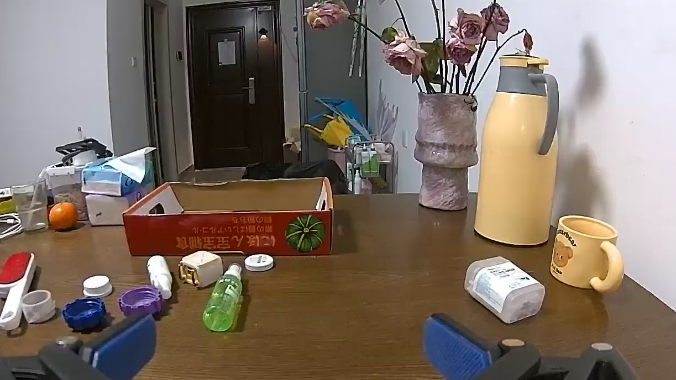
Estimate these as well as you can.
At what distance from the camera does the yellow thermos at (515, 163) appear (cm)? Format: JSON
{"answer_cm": 58.4}

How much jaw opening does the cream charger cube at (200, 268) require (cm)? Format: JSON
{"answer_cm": 6.0}

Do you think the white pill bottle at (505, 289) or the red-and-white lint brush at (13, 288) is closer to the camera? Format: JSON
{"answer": "white pill bottle"}

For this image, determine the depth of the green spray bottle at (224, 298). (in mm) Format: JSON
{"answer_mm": 446}

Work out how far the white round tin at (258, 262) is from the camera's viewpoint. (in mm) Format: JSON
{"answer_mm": 581}

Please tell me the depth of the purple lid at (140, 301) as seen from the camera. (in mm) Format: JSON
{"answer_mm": 484}

